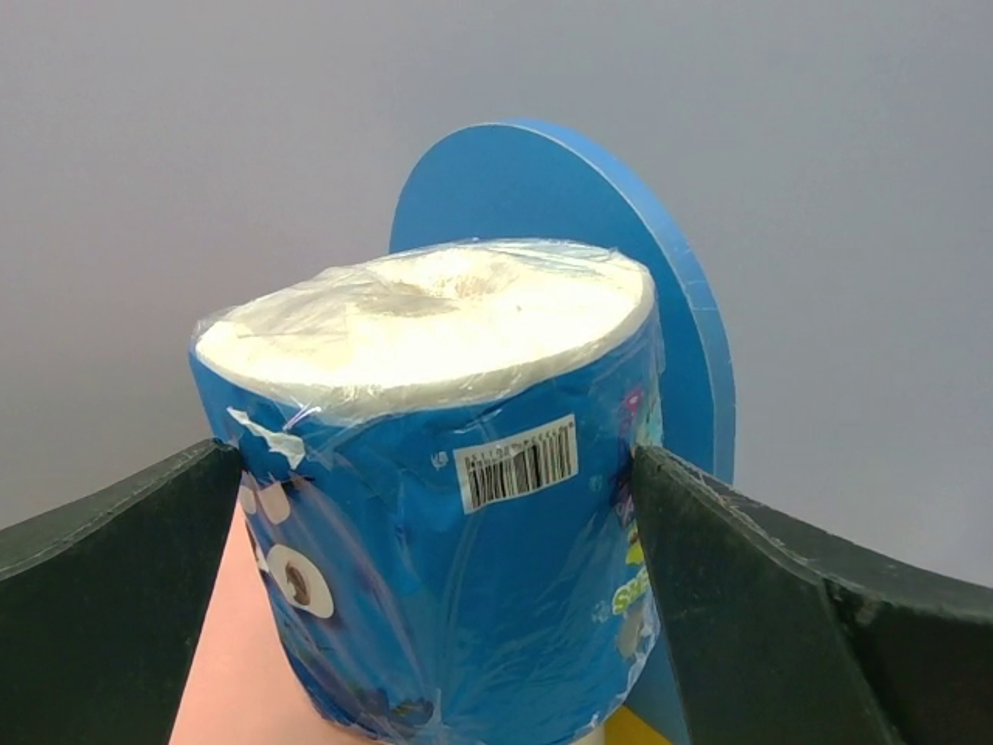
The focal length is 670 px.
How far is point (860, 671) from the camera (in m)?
0.065
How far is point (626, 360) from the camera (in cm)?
13.3
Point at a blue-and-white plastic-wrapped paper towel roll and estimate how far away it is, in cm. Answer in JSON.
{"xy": [427, 387], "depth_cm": 11.6}
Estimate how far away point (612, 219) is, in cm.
21.8
